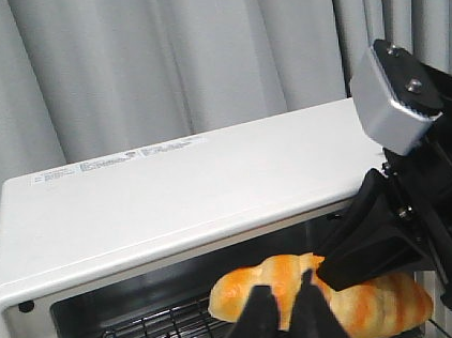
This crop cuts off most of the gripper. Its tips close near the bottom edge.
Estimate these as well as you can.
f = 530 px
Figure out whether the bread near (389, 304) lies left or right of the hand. Right, that's it.
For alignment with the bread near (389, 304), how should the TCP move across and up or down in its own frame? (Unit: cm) You'd move 6.7 centimeters to the right and 11.7 centimeters down.
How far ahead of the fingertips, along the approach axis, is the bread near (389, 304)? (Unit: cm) Estimated 17.8 centimeters.
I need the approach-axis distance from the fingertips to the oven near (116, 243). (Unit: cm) 18.2 centimeters more.
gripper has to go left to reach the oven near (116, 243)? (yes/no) yes
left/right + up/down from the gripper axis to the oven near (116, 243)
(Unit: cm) To line the gripper up with the oven near (116, 243) in its own frame, it should move 9.6 centimeters to the left and 7.6 centimeters down.
